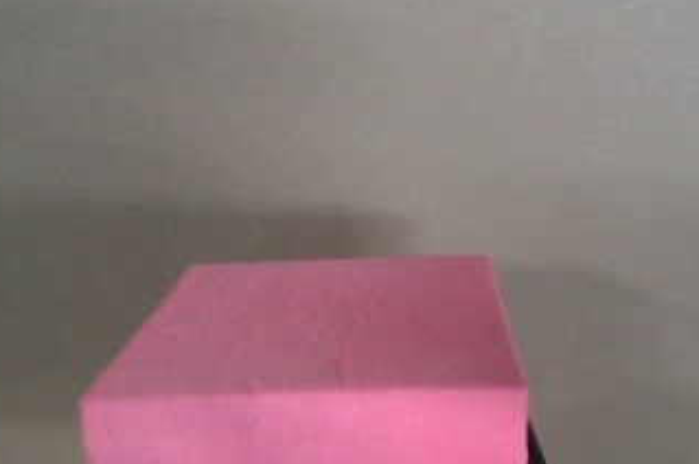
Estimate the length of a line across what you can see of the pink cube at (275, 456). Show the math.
True size ≈ 5.8 cm
Edge pixels: (88, 456), (524, 456)
Size in pixels = 524 − 88 = 436 px
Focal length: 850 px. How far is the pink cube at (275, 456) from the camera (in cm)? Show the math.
Depth = focal length × true size ÷ size in pixels = 850 × 5.8 ÷ 436 = 11.3 cm
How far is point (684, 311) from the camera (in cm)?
21.0
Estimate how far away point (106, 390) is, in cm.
11.3
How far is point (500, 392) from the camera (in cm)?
10.8
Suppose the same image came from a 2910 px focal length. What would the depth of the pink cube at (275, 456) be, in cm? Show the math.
Depth = focal length × true size ÷ size in pixels = 2910 × 5.8 ÷ 436 = 38.7 cm
